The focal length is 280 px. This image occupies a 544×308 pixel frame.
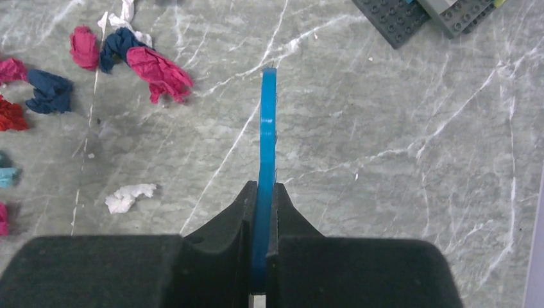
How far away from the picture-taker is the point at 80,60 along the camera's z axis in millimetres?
322

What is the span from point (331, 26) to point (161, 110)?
24.0 cm

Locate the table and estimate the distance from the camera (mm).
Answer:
(384, 192), 363 mm

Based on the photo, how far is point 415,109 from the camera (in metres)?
0.37

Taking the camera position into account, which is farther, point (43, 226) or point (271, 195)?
point (43, 226)

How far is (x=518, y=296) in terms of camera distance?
0.38 metres

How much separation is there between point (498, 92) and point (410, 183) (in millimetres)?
176

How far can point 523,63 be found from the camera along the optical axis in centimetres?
37.7

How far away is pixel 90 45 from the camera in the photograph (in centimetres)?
31.7

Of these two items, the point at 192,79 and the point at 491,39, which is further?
the point at 491,39

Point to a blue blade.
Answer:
(267, 128)

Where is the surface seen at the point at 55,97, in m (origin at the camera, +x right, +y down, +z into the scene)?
(-0.254, -0.063, 0.315)

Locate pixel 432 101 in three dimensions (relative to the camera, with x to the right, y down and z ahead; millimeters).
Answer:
(206, -69, 367)

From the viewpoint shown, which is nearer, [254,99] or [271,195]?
[271,195]

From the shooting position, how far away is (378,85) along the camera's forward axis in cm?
36.2

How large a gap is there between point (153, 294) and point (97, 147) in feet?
1.21

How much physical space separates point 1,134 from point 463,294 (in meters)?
0.62

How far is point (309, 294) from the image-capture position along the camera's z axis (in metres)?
0.03

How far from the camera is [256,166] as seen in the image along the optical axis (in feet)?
1.15
